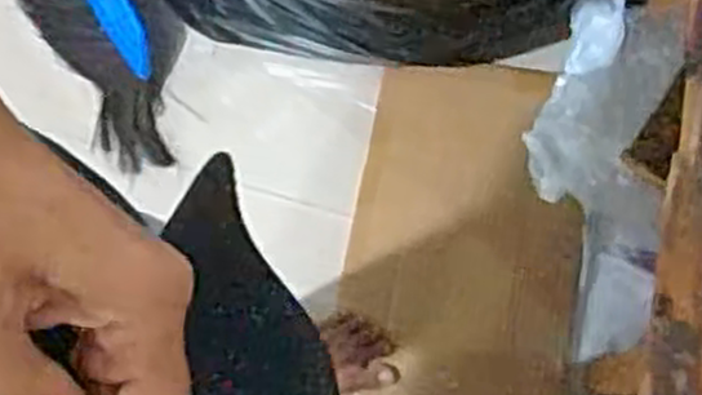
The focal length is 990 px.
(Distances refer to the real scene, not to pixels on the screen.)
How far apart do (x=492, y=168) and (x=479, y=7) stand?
308mm

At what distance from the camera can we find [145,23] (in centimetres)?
142.6

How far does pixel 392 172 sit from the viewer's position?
134.4cm

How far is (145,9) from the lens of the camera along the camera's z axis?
1420 millimetres

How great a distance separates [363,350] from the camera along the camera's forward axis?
1267 millimetres

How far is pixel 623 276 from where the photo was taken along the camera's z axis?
47.69 inches

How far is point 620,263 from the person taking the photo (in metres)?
1.21

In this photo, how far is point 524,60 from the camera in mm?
1309

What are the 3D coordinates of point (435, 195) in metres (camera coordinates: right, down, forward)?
(0.115, -0.003, 1.324)

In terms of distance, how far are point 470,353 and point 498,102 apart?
1.074 feet

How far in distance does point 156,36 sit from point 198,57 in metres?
0.07

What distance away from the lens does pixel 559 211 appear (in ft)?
4.12

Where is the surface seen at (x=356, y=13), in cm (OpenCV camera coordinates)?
(0.8, -21.3, 113.9)

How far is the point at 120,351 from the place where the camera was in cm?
27.2

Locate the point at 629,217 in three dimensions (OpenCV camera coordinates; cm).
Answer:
(34.4, 2.5, 119.9)

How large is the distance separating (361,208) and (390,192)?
4.5cm
